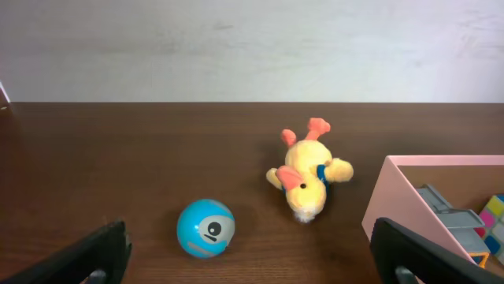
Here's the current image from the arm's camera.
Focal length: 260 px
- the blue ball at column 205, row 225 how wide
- 5.5cm
